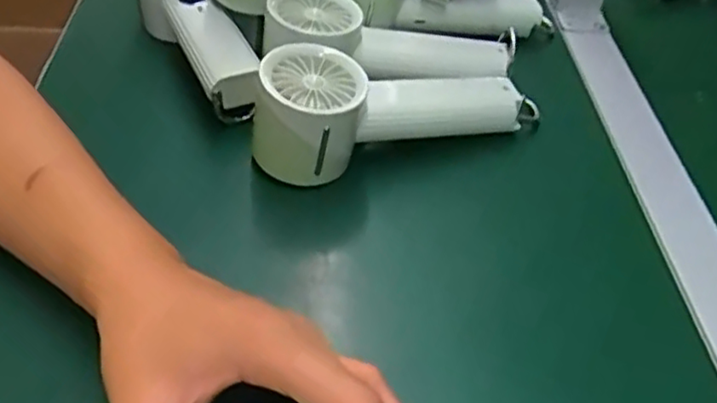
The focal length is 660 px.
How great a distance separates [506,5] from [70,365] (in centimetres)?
40.0

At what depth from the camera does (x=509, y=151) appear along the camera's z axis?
44.8 centimetres

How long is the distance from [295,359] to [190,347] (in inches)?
1.64

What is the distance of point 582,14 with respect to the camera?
0.565 meters

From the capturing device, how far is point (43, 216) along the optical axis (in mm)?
319

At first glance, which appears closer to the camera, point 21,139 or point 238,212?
point 21,139

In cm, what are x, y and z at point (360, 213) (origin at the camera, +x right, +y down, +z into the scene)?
(0.1, 0.8, 43.2)

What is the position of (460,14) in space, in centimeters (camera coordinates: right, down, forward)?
(7.8, -14.4, 50.7)

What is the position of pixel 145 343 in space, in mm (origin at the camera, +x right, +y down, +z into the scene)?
(-82, 55, 255)

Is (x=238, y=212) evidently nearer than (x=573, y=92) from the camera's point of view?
Yes

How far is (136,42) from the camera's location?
555mm

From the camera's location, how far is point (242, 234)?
17.79 inches

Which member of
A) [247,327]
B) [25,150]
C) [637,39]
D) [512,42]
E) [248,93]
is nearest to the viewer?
[247,327]

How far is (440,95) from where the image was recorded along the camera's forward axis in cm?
44.4

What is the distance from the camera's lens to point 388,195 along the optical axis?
1.393 ft

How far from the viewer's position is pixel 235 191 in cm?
44.5

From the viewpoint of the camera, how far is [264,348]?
0.246 meters

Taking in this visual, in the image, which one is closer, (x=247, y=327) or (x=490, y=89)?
(x=247, y=327)

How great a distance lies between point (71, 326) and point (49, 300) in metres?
0.020

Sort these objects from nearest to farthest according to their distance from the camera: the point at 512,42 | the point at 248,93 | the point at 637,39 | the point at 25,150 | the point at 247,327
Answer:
the point at 247,327 → the point at 25,150 → the point at 248,93 → the point at 512,42 → the point at 637,39

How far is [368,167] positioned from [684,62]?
36.1cm

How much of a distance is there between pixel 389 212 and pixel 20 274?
0.710 feet

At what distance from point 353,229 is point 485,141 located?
106 millimetres
